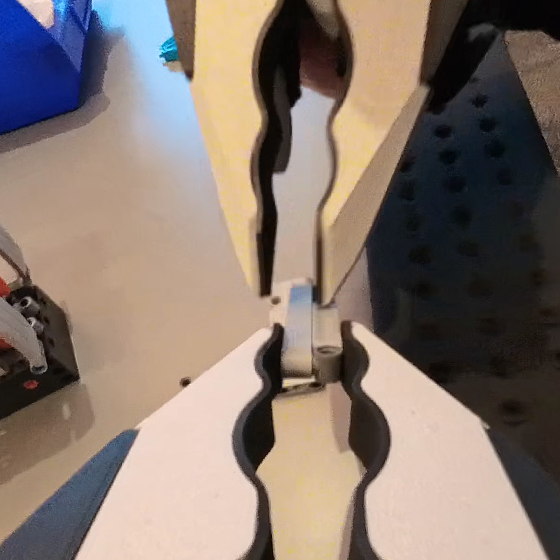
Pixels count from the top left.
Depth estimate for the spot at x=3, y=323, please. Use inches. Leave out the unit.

9.0

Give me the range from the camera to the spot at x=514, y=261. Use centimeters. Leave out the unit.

22.6

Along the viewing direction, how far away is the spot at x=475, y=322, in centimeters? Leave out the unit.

21.1

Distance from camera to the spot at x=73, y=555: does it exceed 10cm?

no

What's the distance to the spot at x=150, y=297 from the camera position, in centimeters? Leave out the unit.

30.5

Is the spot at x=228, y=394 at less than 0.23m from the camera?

yes

